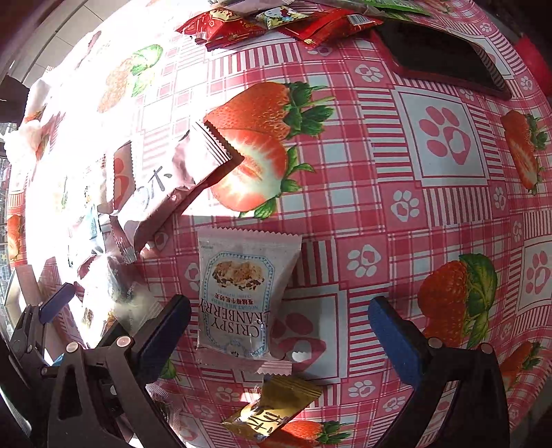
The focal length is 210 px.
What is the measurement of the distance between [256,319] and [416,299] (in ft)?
0.372

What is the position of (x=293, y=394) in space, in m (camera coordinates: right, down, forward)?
(0.013, 0.124, 0.129)

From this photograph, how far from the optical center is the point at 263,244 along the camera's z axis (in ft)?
0.412

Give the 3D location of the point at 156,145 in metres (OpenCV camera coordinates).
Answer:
(-0.096, -0.070, 0.138)

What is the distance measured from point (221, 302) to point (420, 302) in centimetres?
14.0

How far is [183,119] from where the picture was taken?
13.5 centimetres

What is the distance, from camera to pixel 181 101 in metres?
0.134

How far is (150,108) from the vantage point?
137 millimetres

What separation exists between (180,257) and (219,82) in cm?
13.7

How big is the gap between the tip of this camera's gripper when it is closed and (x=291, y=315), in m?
0.022

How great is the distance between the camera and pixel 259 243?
0.126 m

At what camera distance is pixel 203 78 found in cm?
13.1

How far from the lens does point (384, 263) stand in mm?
127

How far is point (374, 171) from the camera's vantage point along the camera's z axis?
0.123 metres

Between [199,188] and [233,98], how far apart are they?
71 millimetres

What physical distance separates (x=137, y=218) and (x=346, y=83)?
0.583 ft

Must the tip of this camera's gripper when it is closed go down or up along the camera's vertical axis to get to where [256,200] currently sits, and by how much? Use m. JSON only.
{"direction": "up", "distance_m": 0.058}

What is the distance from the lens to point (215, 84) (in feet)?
0.427

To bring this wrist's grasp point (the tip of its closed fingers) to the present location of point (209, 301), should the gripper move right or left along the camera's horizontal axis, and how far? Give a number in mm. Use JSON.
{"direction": "left", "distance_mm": 44}

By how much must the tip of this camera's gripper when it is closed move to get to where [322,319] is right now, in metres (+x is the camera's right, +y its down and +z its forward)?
(0.030, 0.022, 0.004)

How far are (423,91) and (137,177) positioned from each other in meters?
0.245

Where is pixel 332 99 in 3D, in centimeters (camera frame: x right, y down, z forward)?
(3.8, -9.3, 12.2)
